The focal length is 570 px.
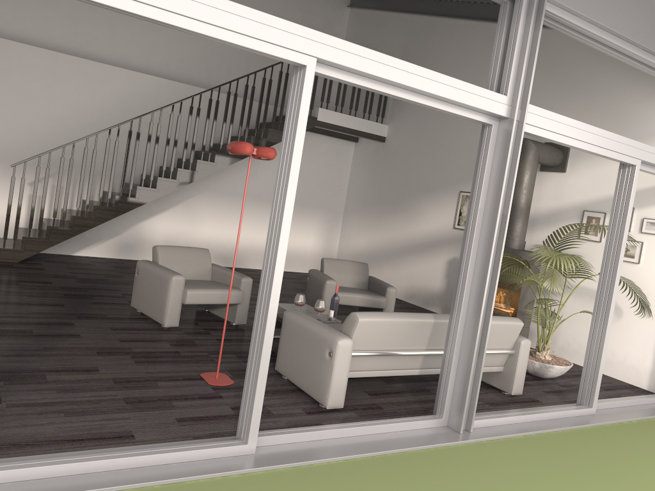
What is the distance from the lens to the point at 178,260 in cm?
609

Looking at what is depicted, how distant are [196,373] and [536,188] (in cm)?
521

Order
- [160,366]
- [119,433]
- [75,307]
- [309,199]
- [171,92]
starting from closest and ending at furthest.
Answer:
1. [119,433]
2. [160,366]
3. [75,307]
4. [171,92]
5. [309,199]

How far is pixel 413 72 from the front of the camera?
11.1 ft

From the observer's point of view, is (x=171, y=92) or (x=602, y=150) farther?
(x=171, y=92)

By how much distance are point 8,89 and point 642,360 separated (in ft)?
29.2

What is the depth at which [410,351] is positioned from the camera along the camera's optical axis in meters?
4.37

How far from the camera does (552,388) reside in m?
5.54

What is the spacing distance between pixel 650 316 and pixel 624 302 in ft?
1.04

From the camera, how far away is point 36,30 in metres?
9.06

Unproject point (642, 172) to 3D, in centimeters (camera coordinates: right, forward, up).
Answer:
(354, 637, 57)

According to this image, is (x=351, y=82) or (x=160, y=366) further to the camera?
(x=160, y=366)

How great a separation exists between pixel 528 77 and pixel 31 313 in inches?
186

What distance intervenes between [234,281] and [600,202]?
14.4 ft

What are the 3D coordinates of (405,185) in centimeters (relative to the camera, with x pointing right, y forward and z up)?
(136, 982, 66)

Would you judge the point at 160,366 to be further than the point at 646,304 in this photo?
No

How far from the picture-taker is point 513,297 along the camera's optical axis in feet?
23.8

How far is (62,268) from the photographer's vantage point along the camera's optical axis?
7652mm

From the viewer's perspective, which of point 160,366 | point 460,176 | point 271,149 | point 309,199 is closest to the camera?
point 271,149

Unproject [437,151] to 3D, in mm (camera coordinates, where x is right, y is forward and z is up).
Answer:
(1790, 9248, 1171)

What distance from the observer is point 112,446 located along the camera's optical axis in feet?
9.88

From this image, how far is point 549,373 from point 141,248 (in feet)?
21.4

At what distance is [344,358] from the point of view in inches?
156
